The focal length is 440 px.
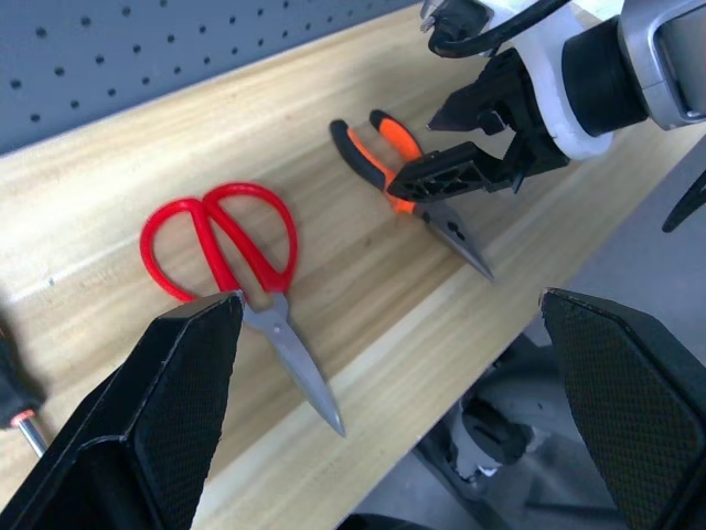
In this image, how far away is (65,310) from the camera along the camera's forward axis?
9.29 inches

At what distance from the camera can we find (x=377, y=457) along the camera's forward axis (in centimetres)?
22.9

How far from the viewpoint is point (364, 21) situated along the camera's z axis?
0.42 m

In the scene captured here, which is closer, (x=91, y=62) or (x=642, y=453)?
(x=642, y=453)

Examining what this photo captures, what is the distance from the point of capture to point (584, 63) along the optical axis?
181mm

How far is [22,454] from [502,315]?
0.895ft

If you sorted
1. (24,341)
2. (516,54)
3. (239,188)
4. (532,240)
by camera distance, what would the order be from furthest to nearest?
1. (532,240)
2. (239,188)
3. (24,341)
4. (516,54)

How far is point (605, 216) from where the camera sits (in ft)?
1.13

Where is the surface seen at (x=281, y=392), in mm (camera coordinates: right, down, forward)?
(-36, 67, 236)

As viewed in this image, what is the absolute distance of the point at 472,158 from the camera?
224 millimetres

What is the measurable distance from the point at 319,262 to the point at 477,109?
0.13m

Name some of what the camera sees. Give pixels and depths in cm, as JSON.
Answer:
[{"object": "scissors", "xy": [210, 244], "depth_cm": 25.4}]

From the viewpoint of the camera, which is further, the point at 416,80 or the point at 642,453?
the point at 416,80

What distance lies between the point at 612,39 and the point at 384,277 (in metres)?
0.17

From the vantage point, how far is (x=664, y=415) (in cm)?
6.4

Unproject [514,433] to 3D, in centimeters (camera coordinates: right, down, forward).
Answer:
(19.3, 19.2, 50.3)

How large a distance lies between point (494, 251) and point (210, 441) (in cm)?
26.6

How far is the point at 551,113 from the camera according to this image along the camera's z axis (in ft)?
0.62
